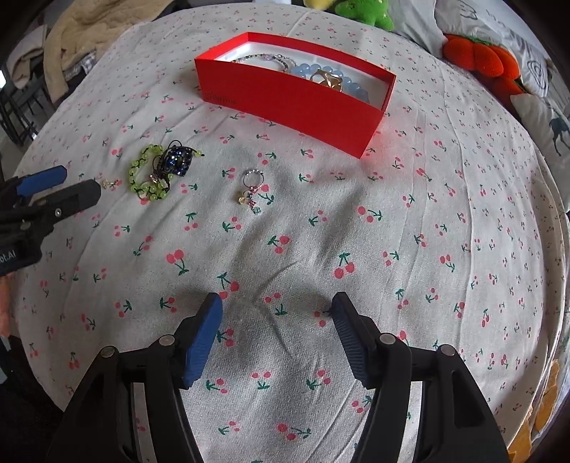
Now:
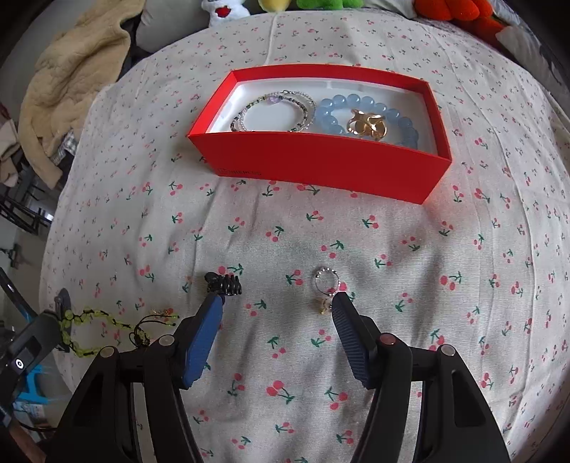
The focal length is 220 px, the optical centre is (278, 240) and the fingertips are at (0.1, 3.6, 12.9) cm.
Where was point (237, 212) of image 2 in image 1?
[206, 123]
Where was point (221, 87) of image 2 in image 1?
[234, 39]
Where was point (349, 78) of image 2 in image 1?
[332, 59]
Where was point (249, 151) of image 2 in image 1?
[232, 80]
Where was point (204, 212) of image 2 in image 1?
[181, 118]
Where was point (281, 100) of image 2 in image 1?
[273, 59]
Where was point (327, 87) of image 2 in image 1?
[312, 60]
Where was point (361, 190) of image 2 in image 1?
[308, 133]
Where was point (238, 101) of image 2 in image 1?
[242, 52]
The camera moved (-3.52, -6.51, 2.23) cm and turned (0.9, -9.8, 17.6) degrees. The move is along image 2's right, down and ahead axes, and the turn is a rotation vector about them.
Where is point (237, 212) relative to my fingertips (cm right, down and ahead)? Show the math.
In image 1: (206, 123)
Lens distortion: too large to triangulate
Depth: about 17.0 cm
Right of the camera = (x - centre x) * depth / focal length = (237 - 278) * 17.0 / 220 = -3.2 cm
Down from the camera = (y - centre y) * depth / focal length = (212 - 240) * 17.0 / 220 = -2.2 cm
From the fingertips = (right, down, depth) - fingertips = (-3.2, -2.2, 17.0) - (0.1, 3.6, 12.9) = (-3.3, -5.8, 4.1) cm
Would closing now pinch that exact spot? no
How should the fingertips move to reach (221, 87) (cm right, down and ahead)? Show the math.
In image 1: (234, 39)
Lens distortion: too large to triangulate
Depth: about 15.6 cm
Right of the camera: about -5.1 cm
Down from the camera: about -13.7 cm
From the fingertips = (right, down, depth) - fingertips = (-5.1, -13.7, 15.6) - (0.1, 3.6, 12.9) = (-5.2, -17.3, 2.7) cm
Would closing now pinch that exact spot? no
